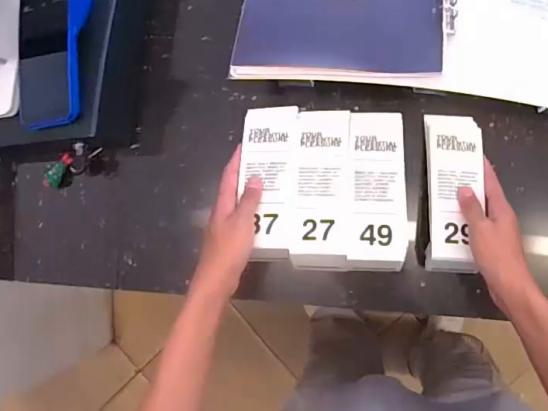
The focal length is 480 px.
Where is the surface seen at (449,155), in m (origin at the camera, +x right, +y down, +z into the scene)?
(0.194, -0.062, 0.513)

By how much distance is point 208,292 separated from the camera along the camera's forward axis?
46.2 centimetres

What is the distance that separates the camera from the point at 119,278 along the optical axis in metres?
0.620

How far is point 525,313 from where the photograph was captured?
1.300 ft

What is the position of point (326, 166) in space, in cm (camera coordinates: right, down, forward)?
(5.7, -4.3, 52.6)

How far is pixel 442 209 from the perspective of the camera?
496 millimetres

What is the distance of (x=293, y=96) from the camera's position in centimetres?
58.2

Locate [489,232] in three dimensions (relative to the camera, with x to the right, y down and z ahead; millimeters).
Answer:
(211, 21, 438)

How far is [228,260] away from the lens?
0.478 meters

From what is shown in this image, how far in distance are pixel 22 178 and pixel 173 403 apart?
0.448 metres

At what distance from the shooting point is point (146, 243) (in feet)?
2.017

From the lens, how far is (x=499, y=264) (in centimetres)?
42.4

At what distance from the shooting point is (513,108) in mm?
540

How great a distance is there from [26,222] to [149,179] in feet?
0.690
